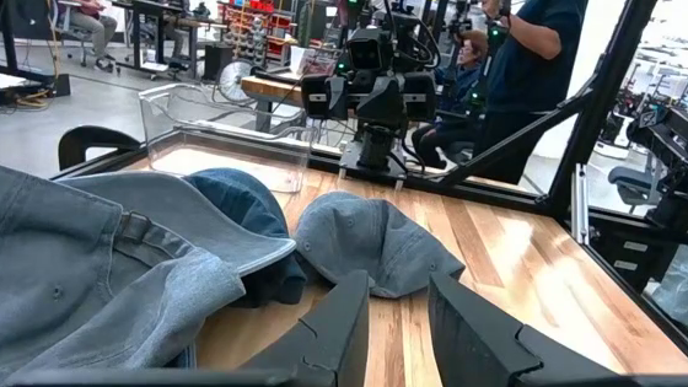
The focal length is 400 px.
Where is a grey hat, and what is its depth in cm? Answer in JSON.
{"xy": [358, 234], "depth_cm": 42.4}
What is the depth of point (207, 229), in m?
0.37
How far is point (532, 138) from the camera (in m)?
0.73
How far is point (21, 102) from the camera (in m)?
3.48
